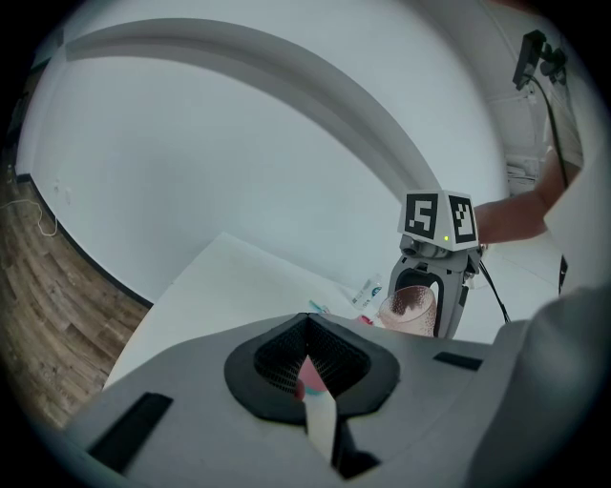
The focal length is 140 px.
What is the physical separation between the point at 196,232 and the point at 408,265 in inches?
27.72

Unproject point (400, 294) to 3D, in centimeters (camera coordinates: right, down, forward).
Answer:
(14.3, 7.8, 19.1)

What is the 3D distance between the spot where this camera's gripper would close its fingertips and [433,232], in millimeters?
155

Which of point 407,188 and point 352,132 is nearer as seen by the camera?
point 352,132

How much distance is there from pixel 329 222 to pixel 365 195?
220 millimetres

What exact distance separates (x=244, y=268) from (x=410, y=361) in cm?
41.0

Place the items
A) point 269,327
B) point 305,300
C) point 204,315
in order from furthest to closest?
1. point 305,300
2. point 204,315
3. point 269,327

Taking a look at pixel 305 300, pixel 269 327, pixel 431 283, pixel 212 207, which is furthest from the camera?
pixel 212 207

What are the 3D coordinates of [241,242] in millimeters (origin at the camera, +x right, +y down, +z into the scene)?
(-247, -5, 513)

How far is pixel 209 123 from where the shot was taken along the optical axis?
0.398m

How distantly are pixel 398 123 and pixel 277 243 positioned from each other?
70.7 centimetres

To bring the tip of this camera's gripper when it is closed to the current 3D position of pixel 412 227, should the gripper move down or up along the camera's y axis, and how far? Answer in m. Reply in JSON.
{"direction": "up", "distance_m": 0.076}

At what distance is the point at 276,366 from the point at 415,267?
0.221 meters

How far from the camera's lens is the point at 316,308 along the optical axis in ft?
1.291

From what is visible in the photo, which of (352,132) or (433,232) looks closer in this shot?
(433,232)

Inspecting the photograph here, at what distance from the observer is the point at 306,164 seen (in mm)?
540

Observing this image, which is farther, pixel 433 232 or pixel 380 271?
pixel 380 271

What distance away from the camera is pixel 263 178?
0.519m

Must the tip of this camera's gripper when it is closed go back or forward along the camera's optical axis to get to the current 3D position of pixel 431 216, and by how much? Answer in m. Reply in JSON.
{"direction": "forward", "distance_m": 0.026}

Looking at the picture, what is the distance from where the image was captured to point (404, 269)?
205 mm

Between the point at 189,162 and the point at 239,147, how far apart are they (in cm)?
21.1

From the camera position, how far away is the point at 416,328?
130mm

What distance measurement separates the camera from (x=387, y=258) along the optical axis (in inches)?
31.85

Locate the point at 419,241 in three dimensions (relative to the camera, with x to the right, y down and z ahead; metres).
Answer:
(0.153, -0.003, 0.167)

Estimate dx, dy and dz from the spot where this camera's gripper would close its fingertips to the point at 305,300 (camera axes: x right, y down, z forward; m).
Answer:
(-0.013, 0.117, 0.304)

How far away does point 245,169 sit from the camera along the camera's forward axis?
1.616ft

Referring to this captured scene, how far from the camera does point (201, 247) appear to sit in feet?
1.772
